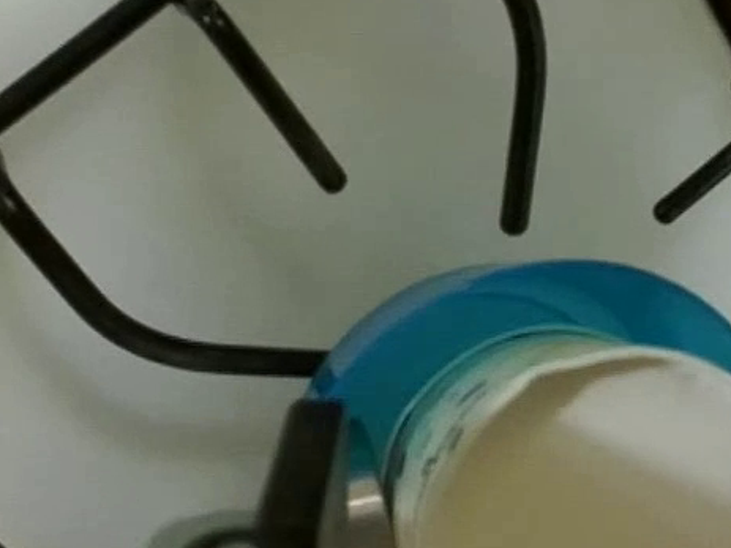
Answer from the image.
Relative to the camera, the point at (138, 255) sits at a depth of 29.4 cm.
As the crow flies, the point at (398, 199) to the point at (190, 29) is 6.8 cm.
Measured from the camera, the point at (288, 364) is 27.2 cm away.
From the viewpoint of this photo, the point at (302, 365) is 27.4 cm away.
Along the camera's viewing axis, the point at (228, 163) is 29.4 cm out.
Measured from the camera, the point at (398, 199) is 30.7 cm away.
